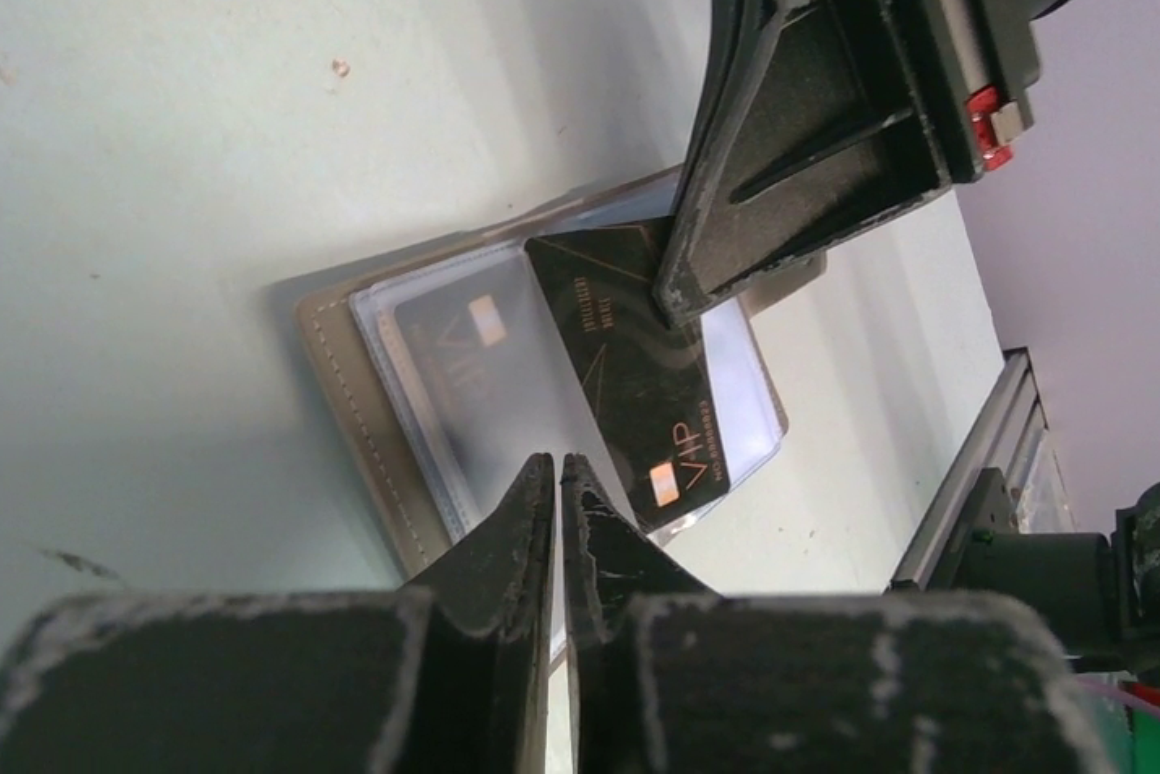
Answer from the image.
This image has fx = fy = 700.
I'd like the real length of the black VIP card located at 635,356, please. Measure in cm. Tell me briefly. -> close to 8.4 centimeters
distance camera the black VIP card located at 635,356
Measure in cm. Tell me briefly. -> Roughly 19.6 centimeters.
